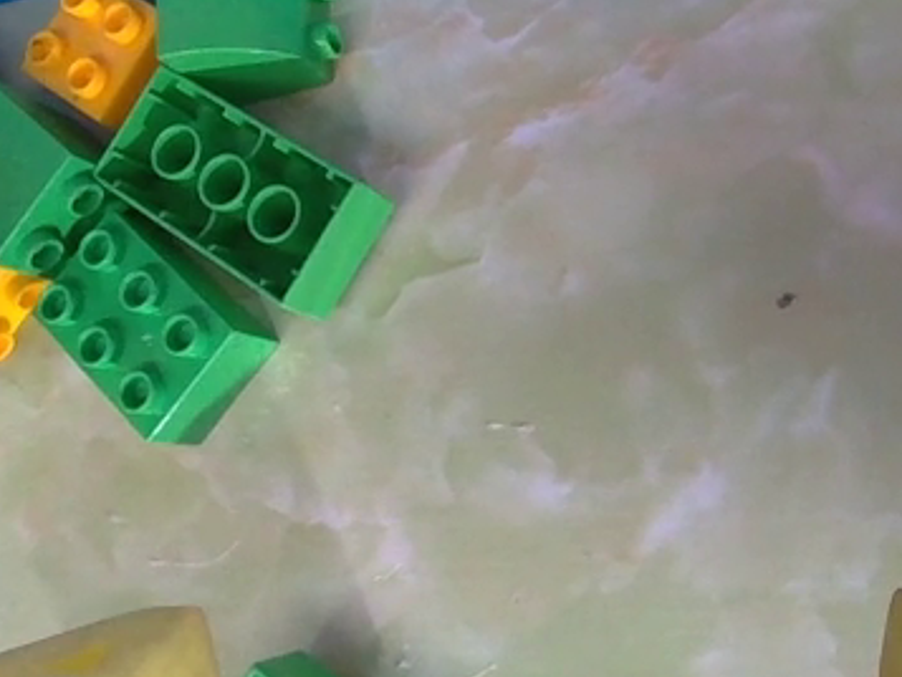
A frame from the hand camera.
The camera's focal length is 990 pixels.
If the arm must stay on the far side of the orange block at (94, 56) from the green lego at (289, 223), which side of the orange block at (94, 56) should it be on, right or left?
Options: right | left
left

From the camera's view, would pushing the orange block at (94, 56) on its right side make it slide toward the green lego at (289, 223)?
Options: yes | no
no

